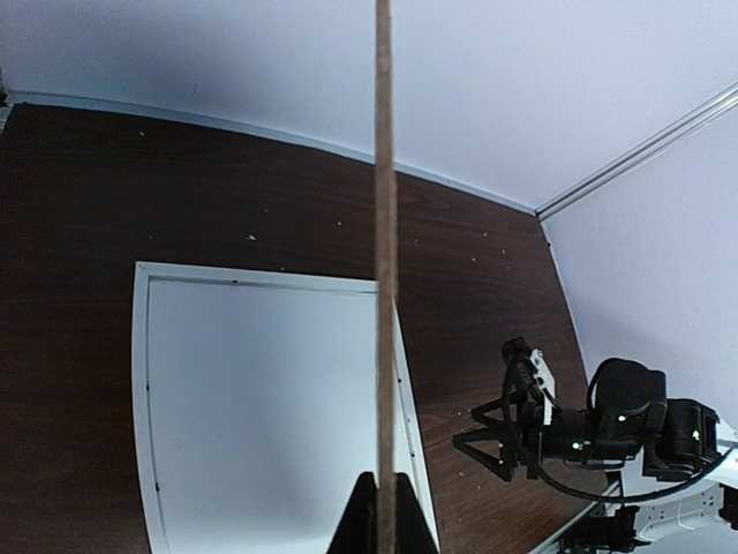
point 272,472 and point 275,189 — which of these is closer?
point 272,472

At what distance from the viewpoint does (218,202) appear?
0.46 metres

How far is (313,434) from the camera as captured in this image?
0.41 meters

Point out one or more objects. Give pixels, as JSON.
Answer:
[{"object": "board", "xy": [386, 231]}]

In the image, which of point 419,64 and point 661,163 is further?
point 661,163

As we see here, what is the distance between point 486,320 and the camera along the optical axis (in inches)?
26.23

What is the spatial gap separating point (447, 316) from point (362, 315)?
6.43 inches

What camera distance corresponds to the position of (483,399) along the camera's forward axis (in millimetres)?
592

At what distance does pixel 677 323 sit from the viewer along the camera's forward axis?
0.68 metres

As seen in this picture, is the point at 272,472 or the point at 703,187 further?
the point at 703,187

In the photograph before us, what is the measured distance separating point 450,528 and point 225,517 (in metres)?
0.31

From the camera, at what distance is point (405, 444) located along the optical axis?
0.47 m

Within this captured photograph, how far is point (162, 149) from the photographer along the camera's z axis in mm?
434

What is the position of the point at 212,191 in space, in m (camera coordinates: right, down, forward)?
(-0.214, -0.126, 0.458)

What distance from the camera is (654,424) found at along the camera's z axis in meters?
0.29

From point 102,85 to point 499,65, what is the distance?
590 mm

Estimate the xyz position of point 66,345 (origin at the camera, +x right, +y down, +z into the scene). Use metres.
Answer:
(-0.311, 0.057, 0.297)

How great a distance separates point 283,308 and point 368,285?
135 millimetres
